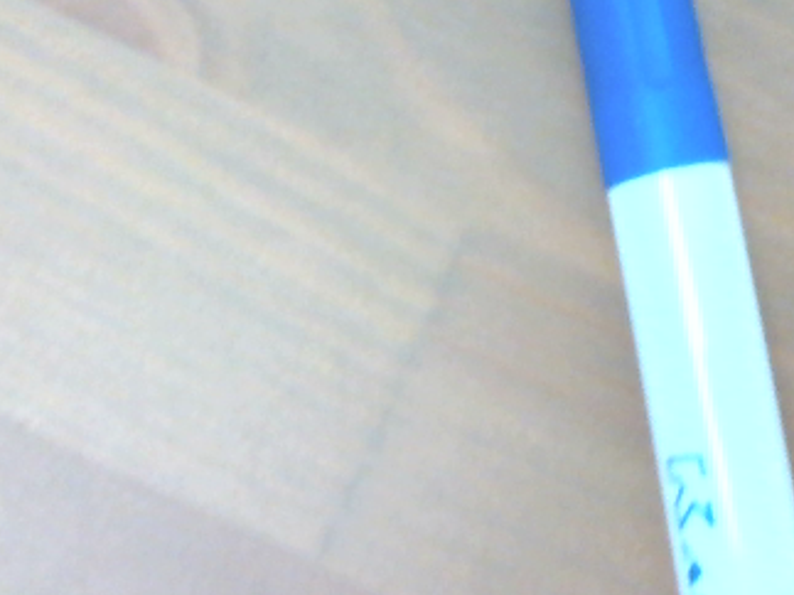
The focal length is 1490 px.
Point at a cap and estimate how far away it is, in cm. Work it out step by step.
Pixel: (640, 33)
Endpoints: (578, 39), (696, 14)
Apparent size = sqrt((696 - 578)**2 + (39 - 14)**2) = 121 px
Physical size ~ 1.4 cm
Distance = focal length * physical size / apparent size = 1490 * 1.4 / 121 = 17.2 cm
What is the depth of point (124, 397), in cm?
17.8
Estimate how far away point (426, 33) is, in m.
0.188
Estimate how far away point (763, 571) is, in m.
0.165
